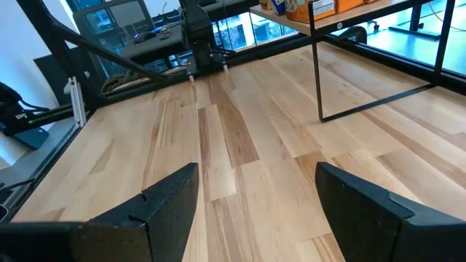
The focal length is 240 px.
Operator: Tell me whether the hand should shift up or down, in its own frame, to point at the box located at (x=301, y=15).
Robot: Shift up.
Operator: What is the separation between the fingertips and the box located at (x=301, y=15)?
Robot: 31.1 cm away.
